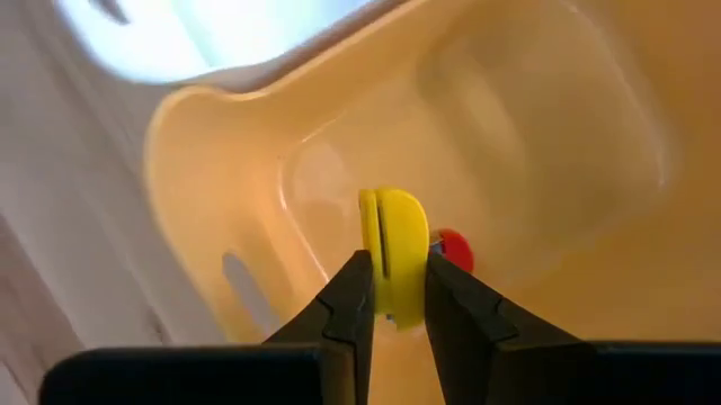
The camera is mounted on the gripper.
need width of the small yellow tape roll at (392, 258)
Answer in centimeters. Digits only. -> 1.6
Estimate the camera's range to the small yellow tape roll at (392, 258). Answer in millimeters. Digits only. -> 97
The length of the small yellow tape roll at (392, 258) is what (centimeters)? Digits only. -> 3.8
